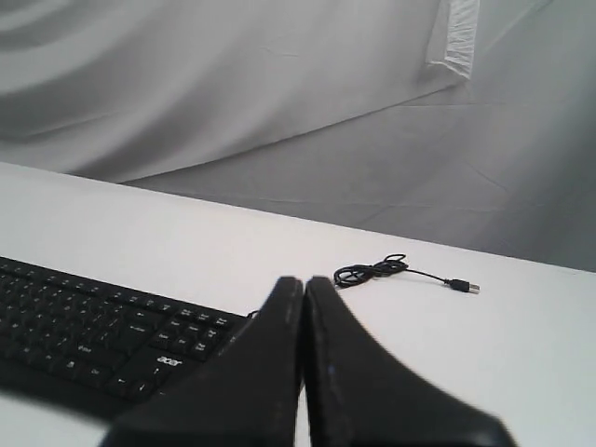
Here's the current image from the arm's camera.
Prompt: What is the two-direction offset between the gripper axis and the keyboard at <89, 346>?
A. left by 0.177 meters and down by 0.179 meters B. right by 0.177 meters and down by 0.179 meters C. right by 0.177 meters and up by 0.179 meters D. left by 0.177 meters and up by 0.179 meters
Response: A.

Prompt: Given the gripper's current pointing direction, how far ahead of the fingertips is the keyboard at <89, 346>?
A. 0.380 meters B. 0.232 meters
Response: B.

